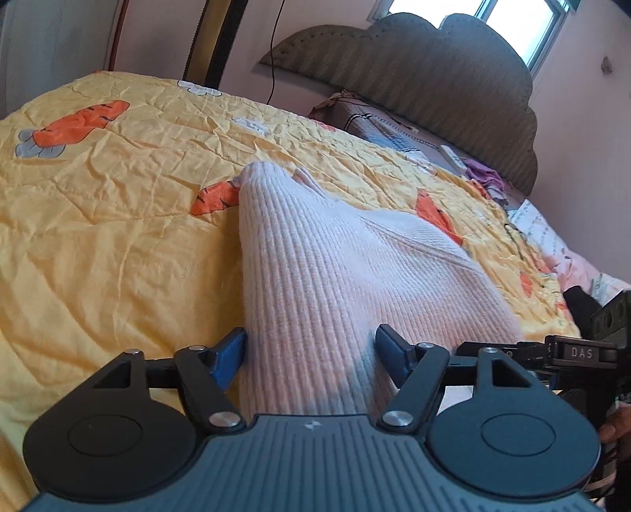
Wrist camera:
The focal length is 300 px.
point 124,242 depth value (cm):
20.2
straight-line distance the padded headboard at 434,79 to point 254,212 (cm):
150.1
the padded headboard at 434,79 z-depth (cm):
120.1
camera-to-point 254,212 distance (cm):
20.1
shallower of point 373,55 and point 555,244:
point 555,244
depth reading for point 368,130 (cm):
93.0
